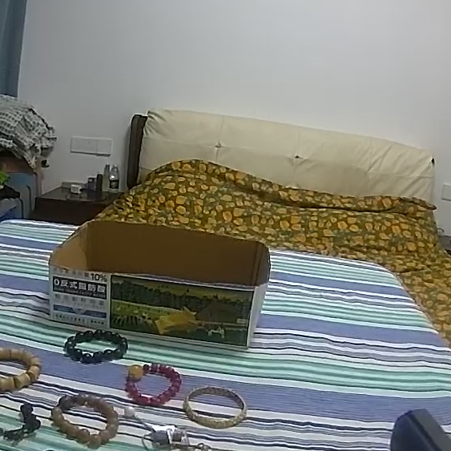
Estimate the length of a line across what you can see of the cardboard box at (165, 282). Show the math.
Physical span ~ 27.9 cm
Edges: (49, 271), (264, 292)
Span in the image = sqrt((264 - 49)**2 + (292 - 271)**2) = 216 px
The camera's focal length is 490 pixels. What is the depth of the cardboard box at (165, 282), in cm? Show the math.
Depth = focal length * physical span / span in the image = 490 * 27.9 / 216 = 63.3 cm
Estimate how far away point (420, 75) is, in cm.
249.6
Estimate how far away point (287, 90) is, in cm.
261.5
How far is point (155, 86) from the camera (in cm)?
271.3
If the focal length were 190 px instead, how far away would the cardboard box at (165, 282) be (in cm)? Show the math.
Depth = focal length * physical span / span in the image = 190 * 27.9 / 216 = 24.5 cm
